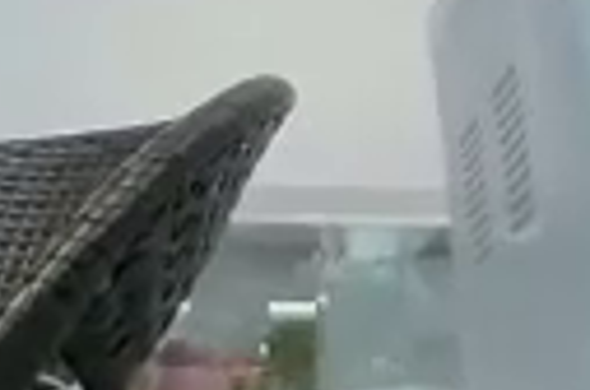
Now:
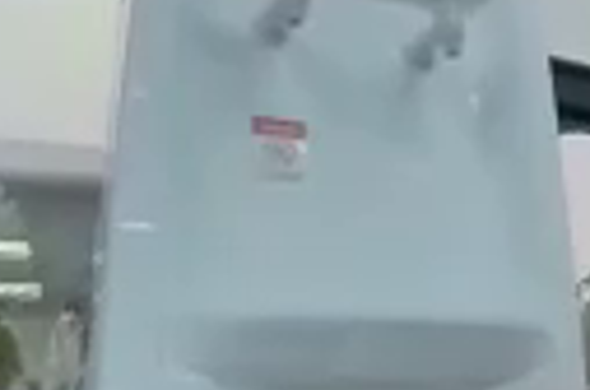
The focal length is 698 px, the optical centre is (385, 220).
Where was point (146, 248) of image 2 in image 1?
out of view
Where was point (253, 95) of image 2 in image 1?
out of view
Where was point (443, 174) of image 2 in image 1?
out of view
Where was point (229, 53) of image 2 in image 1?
out of view
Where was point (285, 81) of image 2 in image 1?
out of view
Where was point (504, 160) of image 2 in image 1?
out of view
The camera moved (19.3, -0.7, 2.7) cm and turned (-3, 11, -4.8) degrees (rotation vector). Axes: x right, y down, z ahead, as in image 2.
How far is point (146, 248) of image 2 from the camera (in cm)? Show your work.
Match in image 1: out of view, so can't triangulate
Depth by eye ≈ 34.6 cm
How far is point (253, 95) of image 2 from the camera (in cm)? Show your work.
Match in image 1: out of view, so can't triangulate
Depth by eye ≈ 43.2 cm
